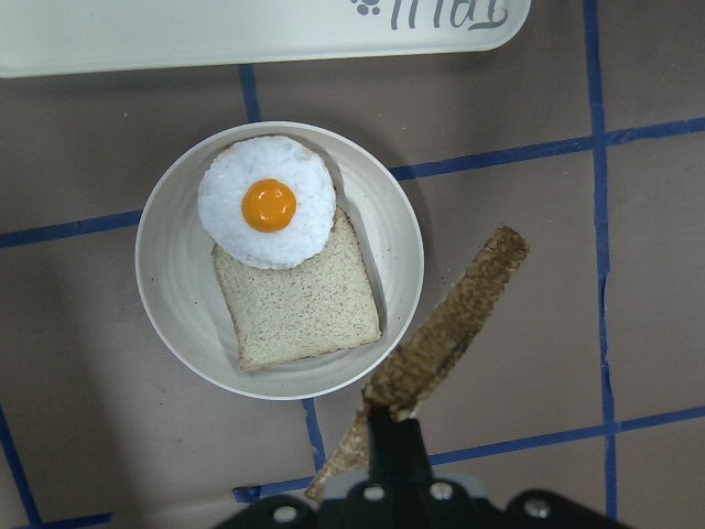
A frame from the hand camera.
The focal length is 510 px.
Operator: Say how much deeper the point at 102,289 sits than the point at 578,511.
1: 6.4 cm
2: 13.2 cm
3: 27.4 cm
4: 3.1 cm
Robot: 3
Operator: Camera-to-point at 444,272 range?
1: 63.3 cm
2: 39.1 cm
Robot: 2
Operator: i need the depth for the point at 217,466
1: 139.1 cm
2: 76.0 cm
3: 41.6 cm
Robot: 3
